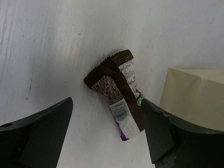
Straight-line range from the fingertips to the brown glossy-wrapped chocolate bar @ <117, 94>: 14mm.
